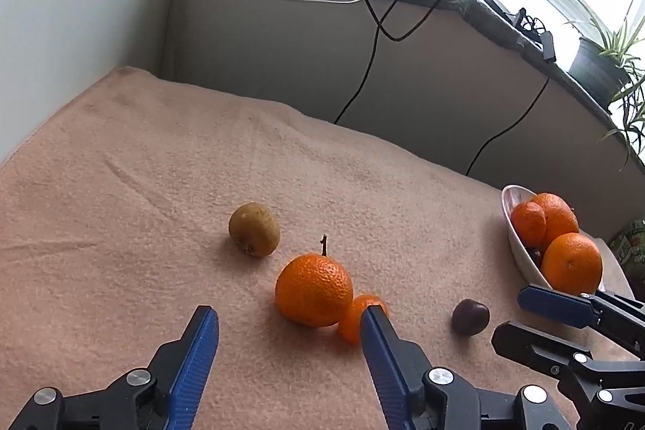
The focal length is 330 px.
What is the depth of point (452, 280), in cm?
21.8
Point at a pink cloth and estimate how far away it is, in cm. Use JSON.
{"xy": [84, 259], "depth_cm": 14.4}
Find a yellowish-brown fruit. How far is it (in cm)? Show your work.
Position in the image: (252, 227)
Endpoints: (238, 208), (272, 252)
Apparent span = √((272 − 238)² + (252 − 208)²) = 56 px
True span ≈ 2.9 cm
Distance = focal length × true span ÷ apparent span = 330 × 2.9 ÷ 56 = 17.1 cm
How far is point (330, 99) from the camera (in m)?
0.428
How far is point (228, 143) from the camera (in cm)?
24.2
